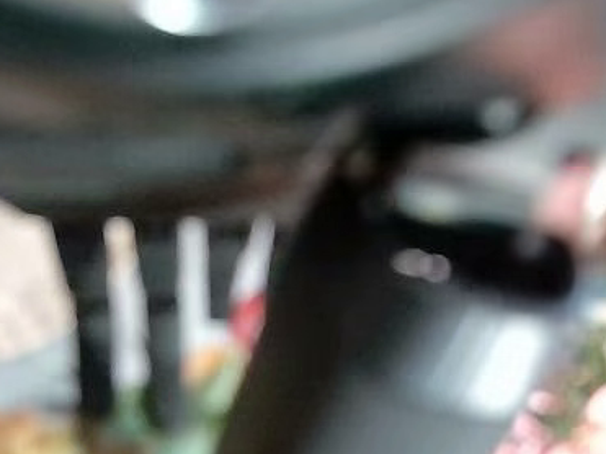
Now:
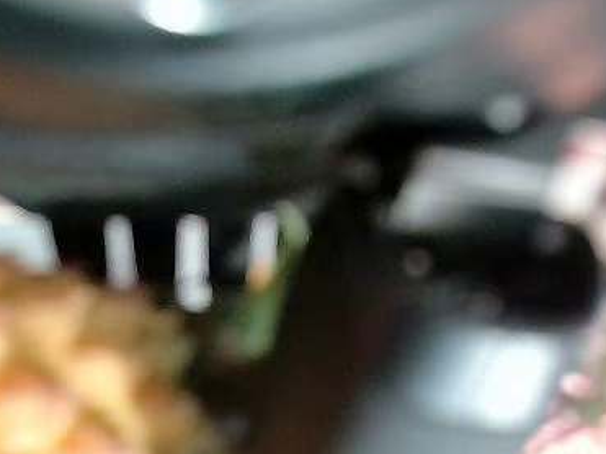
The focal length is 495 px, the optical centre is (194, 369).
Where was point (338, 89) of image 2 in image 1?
on the gripper
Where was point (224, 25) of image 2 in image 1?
moved
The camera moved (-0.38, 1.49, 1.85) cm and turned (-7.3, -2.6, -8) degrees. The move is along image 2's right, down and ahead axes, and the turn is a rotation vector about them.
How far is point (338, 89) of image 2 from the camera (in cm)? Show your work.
Same point in image 1: it moves with the camera, so can't triangulate
Depth by eye: about 7.8 cm
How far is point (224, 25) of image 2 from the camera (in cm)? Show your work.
Same point in image 1: it moved, so can't triangulate
Depth by eye: about 7.1 cm
